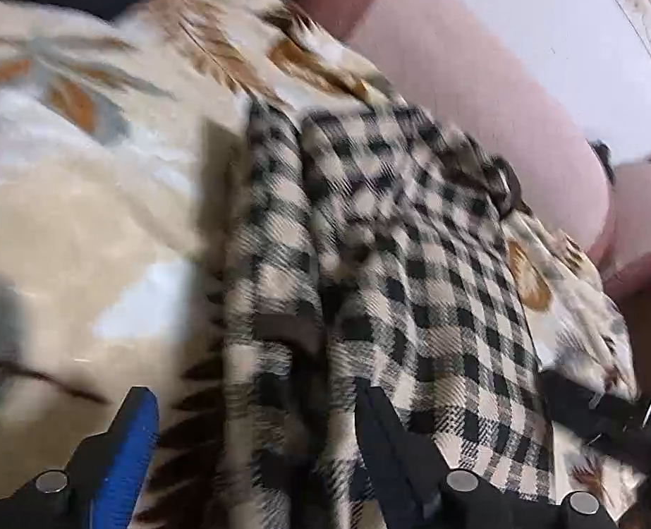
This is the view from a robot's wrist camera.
Tell me the distance between the surface at 80,424 and the surface at 381,422.
A: 3 cm
B: 11 cm
C: 20 cm
D: 5 cm
B
Can you estimate how far the surface at 145,405 is from the surface at 199,174?
A: 18 cm
B: 6 cm
C: 31 cm
D: 10 cm
A
Determine whether the surface at 199,174 is located at a distance greater than 50 cm from the camera.
A: Yes
B: No
B
Give me the depth of the surface at 15,193.
A: 25 cm
B: 14 cm
B
How far off is the surface at 381,422 from whoever took this picture?
A: 15 cm
B: 10 cm
C: 23 cm
B
